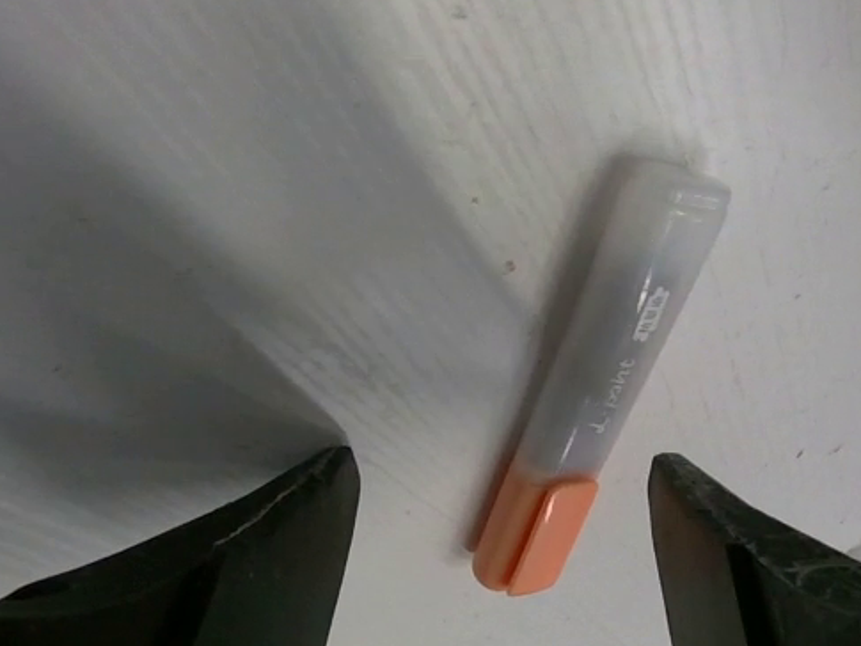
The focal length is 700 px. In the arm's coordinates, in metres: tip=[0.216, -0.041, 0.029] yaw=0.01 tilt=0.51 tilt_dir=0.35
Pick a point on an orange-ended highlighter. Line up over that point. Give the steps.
Orange-ended highlighter: at (670, 212)
Spot straight below the gripper: (471, 423)
Error right in the picture ≈ 0.038 m
Error up in the picture ≈ 0.050 m
Picture right, in the arm's axes = (cos(yaw), sin(yaw)) = (cos(0.01), sin(0.01)) = (1.000, 0.010)
Picture up, in the arm's axes = (-sin(yaw), cos(yaw)) = (-0.010, 1.000)
Move = error right × picture right + error up × picture up = 0.038 × (1.000, 0.010) + 0.050 × (-0.010, 1.000) = (0.037, 0.050) m
New position = tip + move = (0.216, -0.041) + (0.037, 0.050) = (0.253, 0.009) m
Distance to move = √(0.037² + 0.050²) = 0.062 m
Already lined up (within 0.02 m)? 0.062 ≥ 0.02, so no
